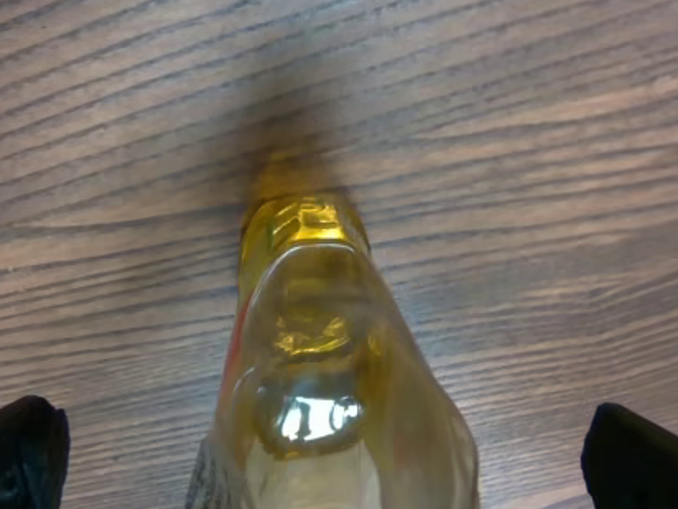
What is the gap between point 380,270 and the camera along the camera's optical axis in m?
0.199

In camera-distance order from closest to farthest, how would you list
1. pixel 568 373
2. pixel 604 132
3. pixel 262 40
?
1. pixel 262 40
2. pixel 604 132
3. pixel 568 373

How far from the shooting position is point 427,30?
17.3 cm

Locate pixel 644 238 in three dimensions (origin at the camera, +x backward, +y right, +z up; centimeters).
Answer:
(-20.4, 11.4, 0.6)

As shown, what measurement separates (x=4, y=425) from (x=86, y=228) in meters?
0.115

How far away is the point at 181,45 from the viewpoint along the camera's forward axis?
16.7 centimetres

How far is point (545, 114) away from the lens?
0.609 ft

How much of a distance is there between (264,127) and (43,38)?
75mm

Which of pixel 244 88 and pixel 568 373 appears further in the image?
pixel 568 373

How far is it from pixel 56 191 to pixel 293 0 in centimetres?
10.2

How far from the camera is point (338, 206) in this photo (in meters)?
0.186

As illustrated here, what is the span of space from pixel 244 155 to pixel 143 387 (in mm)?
98

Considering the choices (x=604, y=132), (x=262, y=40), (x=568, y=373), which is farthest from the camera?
(x=568, y=373)

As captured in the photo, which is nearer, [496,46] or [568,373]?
[496,46]

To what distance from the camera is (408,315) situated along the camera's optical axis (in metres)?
0.205

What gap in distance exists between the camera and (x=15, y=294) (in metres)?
0.188

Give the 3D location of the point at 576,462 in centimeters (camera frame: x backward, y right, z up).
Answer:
(-23.5, 10.2, -8.9)

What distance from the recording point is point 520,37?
177mm

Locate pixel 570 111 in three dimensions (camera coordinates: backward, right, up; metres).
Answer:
(-0.186, 0.080, 0.049)

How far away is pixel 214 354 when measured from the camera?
20.3 centimetres

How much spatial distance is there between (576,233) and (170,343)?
157 mm

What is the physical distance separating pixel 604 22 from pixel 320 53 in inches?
3.74

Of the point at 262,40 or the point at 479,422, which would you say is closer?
the point at 262,40
